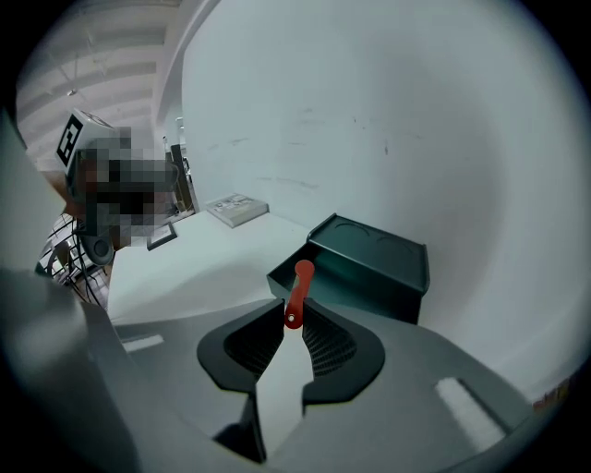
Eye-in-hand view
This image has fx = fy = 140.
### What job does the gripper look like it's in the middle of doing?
It seems to be handling a slim red and white item near an open green container.

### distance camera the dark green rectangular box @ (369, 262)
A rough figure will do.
0.24 metres.

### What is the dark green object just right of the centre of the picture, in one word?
Box

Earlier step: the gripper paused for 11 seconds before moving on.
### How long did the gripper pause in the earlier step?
11 seconds

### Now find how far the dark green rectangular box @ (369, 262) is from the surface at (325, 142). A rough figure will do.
0.30 metres.

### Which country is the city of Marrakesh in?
Morocco

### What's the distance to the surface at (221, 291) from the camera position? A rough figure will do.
0.26 metres.

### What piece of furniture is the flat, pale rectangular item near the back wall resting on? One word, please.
Table

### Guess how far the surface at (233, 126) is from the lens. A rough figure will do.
0.48 metres.

